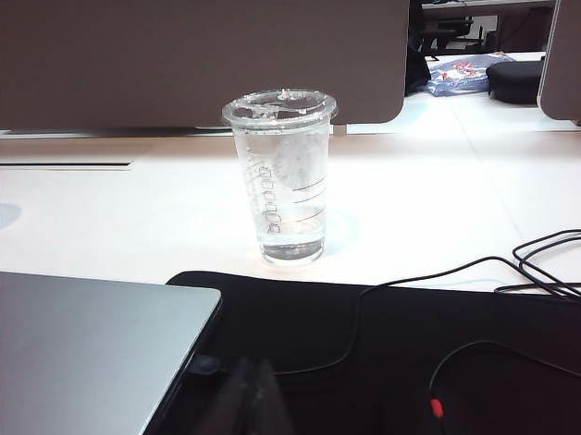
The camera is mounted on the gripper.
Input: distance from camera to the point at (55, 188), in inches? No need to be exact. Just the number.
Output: 24
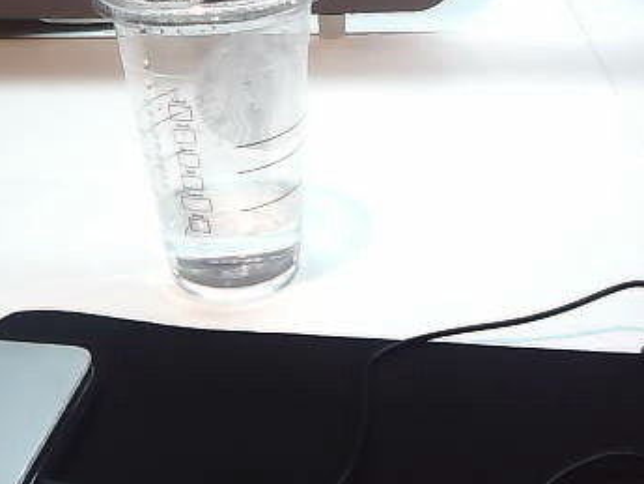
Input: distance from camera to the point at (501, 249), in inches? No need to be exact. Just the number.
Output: 17
